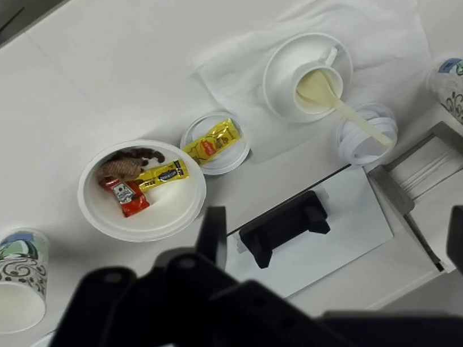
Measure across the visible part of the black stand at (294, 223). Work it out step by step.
True span ≈ 13.1 cm
Opposite edges: (248, 250), (323, 207)
Span in pixels = √((323 - 248)² + (250 - 207)²) = 86 px
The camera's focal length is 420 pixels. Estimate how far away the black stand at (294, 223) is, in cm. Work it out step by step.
Distance from the camera = focal length · true span / span in pixels = 420 · 13.1 / 86 = 64.0 cm
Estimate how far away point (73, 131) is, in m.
0.50
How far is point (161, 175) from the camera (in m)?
0.54
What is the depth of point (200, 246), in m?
0.13
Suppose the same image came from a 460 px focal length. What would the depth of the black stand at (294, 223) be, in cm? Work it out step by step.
Distance from the camera = focal length · true span / span in pixels = 460 · 13.1 / 86 = 70.1 cm
